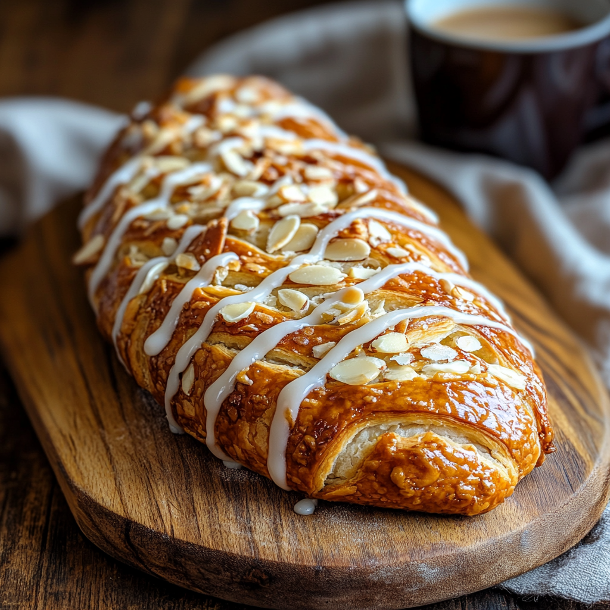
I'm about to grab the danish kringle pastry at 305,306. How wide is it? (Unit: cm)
10.9

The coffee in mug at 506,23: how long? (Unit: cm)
7.3

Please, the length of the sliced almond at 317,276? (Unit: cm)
1.9

